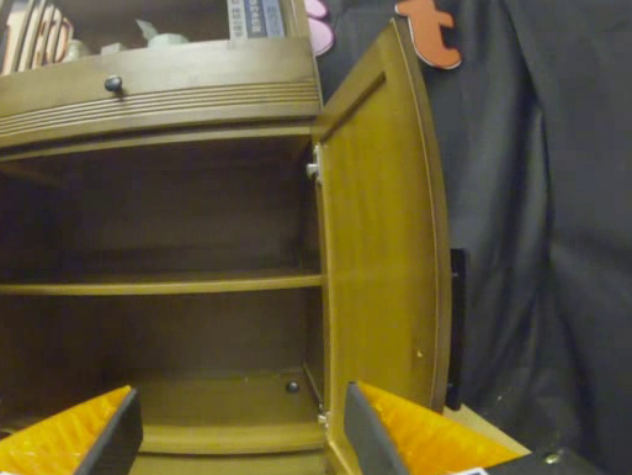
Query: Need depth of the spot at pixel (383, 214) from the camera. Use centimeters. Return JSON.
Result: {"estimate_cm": 33.2}
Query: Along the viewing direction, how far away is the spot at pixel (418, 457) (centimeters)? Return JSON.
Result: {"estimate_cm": 10.0}
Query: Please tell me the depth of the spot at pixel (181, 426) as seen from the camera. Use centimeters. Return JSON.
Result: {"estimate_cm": 60.4}
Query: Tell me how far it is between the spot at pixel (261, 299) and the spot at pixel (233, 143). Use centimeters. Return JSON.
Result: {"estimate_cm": 46.5}
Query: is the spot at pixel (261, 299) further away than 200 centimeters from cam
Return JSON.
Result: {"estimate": false}
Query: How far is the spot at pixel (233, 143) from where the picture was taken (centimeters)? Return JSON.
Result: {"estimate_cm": 53.9}
